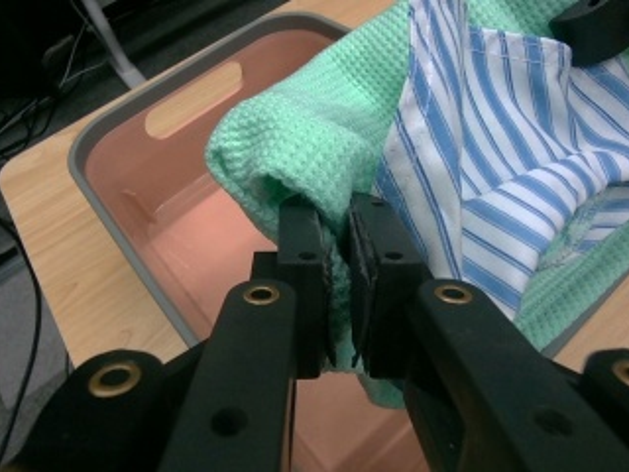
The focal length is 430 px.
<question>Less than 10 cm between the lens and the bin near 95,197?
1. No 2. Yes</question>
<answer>1. No</answer>
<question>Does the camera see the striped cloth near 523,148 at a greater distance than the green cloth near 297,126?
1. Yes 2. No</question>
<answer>1. Yes</answer>
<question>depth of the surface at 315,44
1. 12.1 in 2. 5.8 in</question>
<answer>1. 12.1 in</answer>
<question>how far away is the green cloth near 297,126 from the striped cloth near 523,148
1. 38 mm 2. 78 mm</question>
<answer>2. 78 mm</answer>
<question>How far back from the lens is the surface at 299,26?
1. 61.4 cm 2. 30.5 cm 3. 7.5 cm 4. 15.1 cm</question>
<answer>2. 30.5 cm</answer>
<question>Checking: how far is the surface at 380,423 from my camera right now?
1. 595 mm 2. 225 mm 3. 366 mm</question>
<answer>2. 225 mm</answer>
